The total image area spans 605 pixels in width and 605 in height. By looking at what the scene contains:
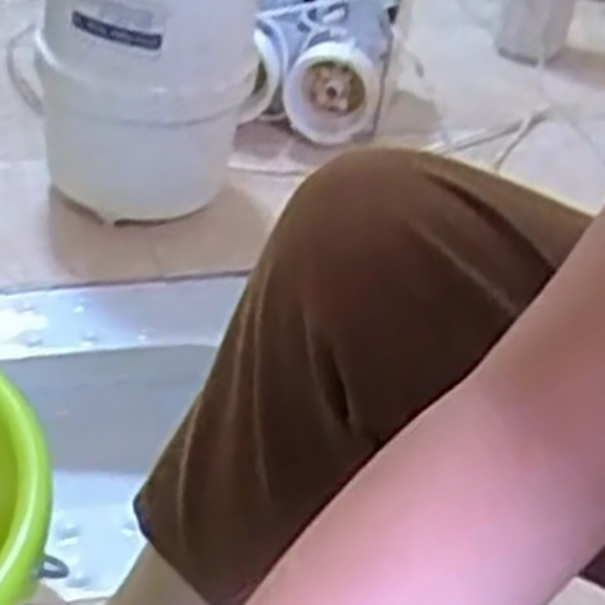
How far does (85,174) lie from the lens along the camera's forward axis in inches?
50.31

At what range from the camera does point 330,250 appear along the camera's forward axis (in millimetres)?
534

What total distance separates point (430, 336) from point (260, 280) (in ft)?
0.274

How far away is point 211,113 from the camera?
1.277 metres

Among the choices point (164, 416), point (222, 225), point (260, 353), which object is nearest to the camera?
point (260, 353)

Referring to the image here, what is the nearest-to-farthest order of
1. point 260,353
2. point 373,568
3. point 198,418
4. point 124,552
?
point 373,568 < point 260,353 < point 198,418 < point 124,552

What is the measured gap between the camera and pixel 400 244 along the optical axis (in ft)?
1.727

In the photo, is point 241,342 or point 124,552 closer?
point 241,342

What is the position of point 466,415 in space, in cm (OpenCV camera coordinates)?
(5.7, 4.0, 41.6)

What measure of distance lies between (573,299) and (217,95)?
917 millimetres

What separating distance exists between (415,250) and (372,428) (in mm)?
83

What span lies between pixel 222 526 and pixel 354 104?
90.6 centimetres

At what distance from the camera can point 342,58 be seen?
57.69 inches

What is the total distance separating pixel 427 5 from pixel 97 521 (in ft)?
3.365

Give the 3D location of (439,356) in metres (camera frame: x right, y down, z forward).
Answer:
(0.062, 0.025, 0.542)

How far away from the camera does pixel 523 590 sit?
1.338 feet

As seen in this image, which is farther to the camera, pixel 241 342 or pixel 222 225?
pixel 222 225

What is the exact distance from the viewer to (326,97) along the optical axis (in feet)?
4.942

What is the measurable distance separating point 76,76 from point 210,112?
14.7cm

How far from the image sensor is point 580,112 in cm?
166.0

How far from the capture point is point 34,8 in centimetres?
177.3

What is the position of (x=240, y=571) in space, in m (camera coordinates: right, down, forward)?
(-0.036, 0.157, 0.667)
